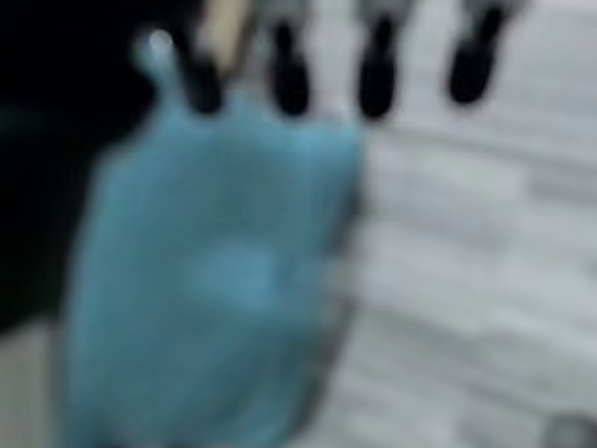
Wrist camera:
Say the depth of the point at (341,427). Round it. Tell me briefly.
The point at (341,427) sits about 62cm away.
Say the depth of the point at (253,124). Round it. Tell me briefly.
The point at (253,124) sits about 51cm away.
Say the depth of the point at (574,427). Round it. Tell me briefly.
The point at (574,427) sits about 51cm away.
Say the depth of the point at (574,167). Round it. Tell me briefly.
The point at (574,167) sits about 60cm away.
